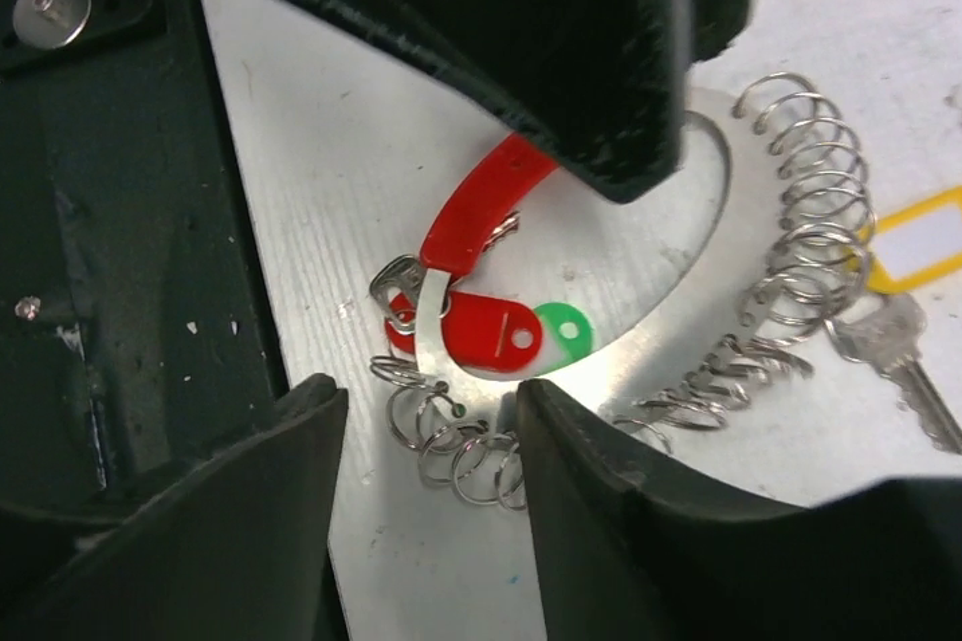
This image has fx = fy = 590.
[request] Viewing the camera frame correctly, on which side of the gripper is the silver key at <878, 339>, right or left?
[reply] right
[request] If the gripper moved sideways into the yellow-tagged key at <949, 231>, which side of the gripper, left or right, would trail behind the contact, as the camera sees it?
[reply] left
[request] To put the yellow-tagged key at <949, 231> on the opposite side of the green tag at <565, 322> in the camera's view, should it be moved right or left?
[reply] left
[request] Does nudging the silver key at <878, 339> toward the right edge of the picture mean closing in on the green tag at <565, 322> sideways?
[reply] no
